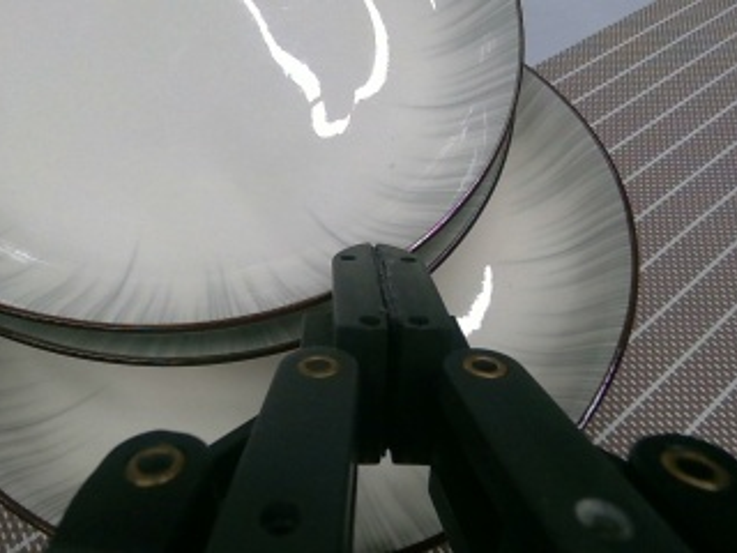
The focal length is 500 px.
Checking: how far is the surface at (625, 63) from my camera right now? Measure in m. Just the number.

0.221

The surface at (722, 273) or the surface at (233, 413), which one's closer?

surface at (233, 413)

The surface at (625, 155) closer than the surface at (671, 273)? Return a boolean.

false

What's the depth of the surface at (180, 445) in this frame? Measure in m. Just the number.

0.058

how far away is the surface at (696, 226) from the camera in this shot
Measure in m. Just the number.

0.174

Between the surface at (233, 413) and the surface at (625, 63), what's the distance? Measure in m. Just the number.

0.215

